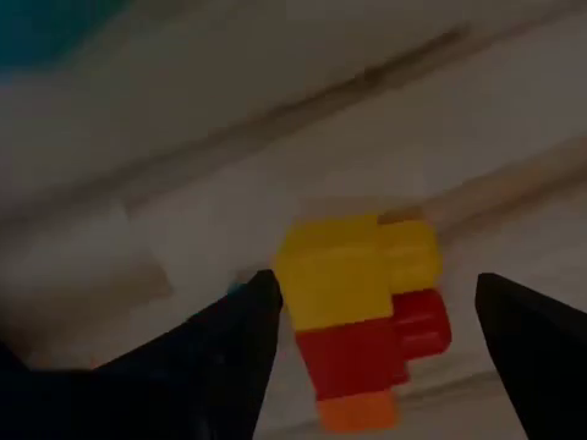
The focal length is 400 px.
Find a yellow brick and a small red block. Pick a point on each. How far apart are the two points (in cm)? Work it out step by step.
Yellow brick: at (409, 242), depth ~ 13.3 cm
Small red block: at (351, 353), depth ~ 13.7 cm
Gap in the image plane ~ 4.3 cm
Depth gap = 13.7 - 13.3 = 0.4 cm
Total distance = sqrt(gap in the image plane**2 + depth gap**2) = sqrt(4.3**2 + 0.4**2) = 4.3 cm
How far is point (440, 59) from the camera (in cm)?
14.0
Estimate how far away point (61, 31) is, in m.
0.143
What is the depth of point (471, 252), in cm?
16.6
